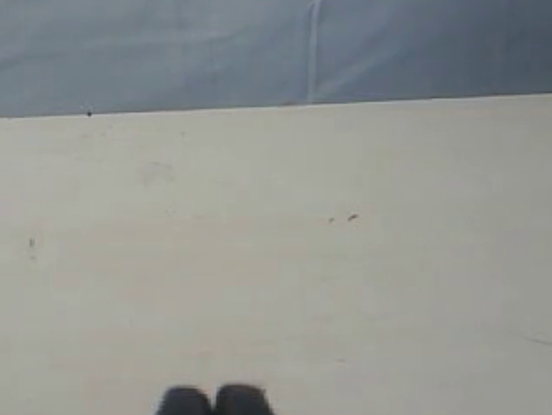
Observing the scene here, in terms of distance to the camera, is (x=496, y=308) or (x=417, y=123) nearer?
(x=496, y=308)

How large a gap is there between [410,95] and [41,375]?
1.656ft

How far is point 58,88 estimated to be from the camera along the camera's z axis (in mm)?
781

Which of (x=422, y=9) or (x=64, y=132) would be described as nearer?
(x=64, y=132)

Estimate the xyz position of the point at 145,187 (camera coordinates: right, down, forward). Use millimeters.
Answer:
(-90, -14, 587)

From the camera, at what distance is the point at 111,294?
480 millimetres

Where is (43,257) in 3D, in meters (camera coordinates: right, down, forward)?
(-0.139, 0.030, 0.508)

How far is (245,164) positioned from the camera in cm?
61.9

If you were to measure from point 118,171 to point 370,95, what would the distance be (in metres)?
0.300

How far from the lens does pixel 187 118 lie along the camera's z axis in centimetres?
68.4

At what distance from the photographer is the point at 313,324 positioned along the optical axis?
46.3 centimetres

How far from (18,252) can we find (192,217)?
0.112m

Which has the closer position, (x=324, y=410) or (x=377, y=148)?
(x=324, y=410)

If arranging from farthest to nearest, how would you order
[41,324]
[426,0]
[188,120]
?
[426,0] > [188,120] > [41,324]

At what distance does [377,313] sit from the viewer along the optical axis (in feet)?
1.549

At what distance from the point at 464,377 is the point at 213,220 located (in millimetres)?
194

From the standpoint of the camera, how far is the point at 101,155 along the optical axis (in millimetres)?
624

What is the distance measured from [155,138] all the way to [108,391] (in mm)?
279

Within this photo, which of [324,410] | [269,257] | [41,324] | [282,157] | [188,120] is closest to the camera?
[324,410]

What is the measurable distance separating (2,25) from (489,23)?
43.3 centimetres

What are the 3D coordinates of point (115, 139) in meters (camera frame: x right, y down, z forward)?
(-0.121, -0.051, 0.648)

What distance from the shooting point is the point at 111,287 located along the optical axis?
0.485 meters

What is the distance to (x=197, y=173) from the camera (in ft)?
1.991
